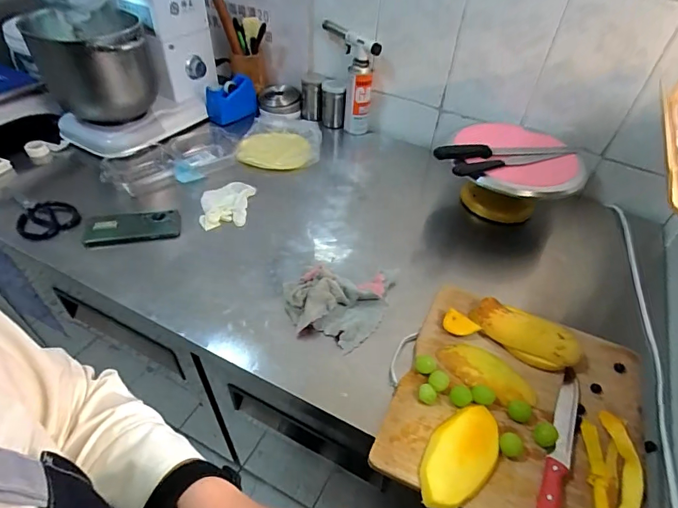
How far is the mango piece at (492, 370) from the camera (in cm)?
61.2
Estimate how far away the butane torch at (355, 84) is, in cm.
107.6
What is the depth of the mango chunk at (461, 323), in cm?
66.3
